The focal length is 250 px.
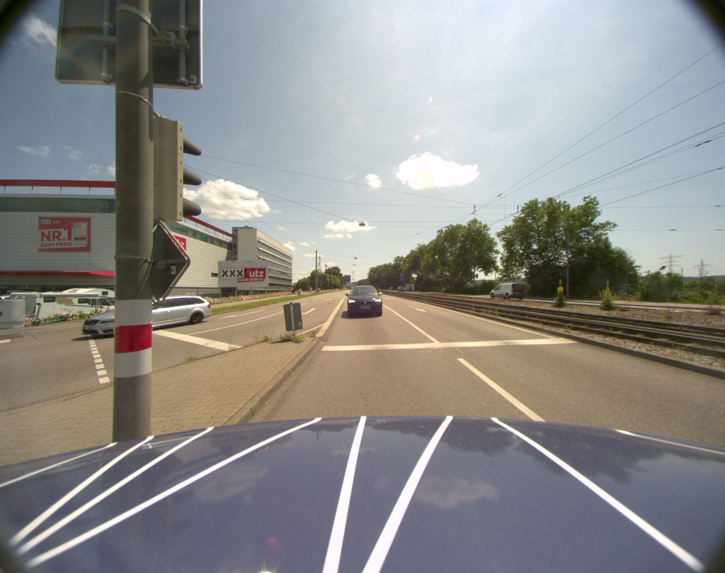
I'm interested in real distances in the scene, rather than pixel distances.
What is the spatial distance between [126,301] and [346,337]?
4832 centimetres

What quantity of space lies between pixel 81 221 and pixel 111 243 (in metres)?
8.44

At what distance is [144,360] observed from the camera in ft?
21.4

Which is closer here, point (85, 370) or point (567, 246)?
point (85, 370)

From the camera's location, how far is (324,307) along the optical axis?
67.2 ft

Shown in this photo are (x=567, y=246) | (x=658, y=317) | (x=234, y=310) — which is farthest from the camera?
(x=567, y=246)

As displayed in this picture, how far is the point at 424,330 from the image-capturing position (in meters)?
9.00

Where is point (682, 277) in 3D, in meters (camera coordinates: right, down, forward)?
(29.80, -1.15, 23.83)

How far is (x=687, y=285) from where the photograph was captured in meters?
23.8

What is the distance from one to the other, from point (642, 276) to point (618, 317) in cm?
2009

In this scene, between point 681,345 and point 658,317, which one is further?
point 658,317

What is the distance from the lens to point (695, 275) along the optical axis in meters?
22.4

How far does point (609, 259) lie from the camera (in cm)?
3046

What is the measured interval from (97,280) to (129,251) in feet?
30.9

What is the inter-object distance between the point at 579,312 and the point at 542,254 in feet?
80.1

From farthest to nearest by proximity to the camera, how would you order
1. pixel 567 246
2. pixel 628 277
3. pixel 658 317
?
pixel 567 246 > pixel 628 277 > pixel 658 317

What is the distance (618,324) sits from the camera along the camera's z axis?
10456 mm

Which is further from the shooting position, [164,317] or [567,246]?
[567,246]

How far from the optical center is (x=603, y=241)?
2905 centimetres

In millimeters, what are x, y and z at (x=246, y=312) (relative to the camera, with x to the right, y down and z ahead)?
(-8385, 1667, 18094)

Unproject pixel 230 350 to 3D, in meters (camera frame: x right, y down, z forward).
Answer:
(-3.79, 1.74, 7.22)

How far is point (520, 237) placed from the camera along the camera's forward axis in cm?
3746

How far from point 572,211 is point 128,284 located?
91361 mm
